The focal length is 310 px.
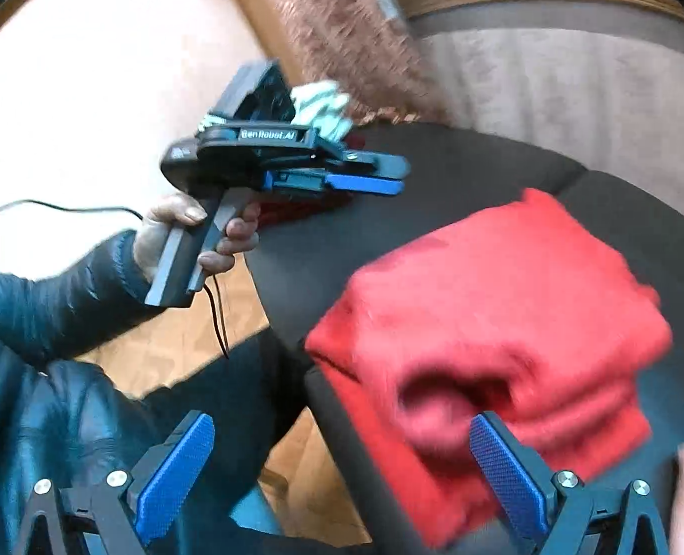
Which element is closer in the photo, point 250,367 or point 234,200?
point 234,200

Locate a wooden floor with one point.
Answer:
(181,341)

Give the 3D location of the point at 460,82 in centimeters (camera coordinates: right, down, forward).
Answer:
(26.8, -46.1, 57.2)

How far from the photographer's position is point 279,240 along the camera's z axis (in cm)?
52.7

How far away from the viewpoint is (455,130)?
63.6 centimetres

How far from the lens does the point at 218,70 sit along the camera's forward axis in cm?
142.1

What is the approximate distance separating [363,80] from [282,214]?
19.76 inches

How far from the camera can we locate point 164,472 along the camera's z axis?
2.65 inches

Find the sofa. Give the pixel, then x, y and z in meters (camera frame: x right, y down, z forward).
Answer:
[442,181], at (0.163, -0.163, 0.475)

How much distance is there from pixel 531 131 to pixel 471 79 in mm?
180

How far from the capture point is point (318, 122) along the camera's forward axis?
0.500 m

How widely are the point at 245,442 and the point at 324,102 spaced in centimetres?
56.1

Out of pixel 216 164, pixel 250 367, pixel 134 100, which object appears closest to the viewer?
pixel 216 164

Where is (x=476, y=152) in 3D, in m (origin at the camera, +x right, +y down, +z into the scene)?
(0.254, -0.247, 0.519)

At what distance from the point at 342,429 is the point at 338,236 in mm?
291

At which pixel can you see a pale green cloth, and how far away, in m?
(321, 108), 0.497 m

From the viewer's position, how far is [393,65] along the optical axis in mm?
626

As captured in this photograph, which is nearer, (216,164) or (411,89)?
(216,164)

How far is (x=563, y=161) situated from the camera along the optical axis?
41.1 cm

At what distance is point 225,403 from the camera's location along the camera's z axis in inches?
13.16
